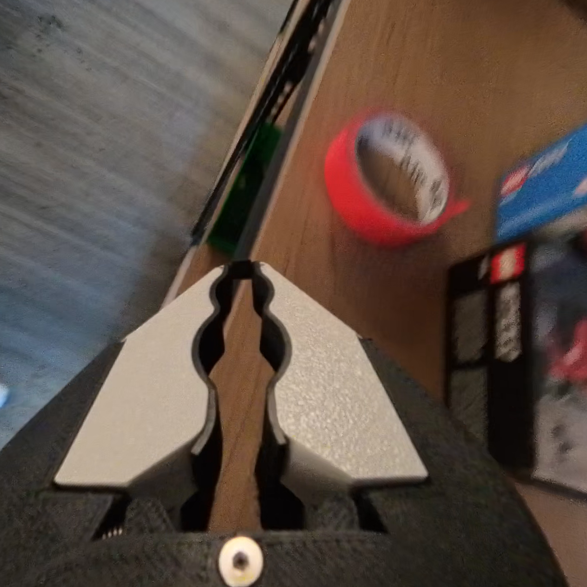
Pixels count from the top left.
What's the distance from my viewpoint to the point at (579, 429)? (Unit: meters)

Looks like 0.224 m.

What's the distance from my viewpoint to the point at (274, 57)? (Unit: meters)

Looks like 1.851 m.

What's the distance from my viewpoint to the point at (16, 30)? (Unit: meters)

Looks like 1.383 m.

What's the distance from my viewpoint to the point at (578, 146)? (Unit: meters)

Looks like 0.306 m.

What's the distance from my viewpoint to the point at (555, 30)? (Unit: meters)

Looks like 0.511 m.

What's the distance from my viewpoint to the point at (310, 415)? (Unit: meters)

Looks like 0.076 m.

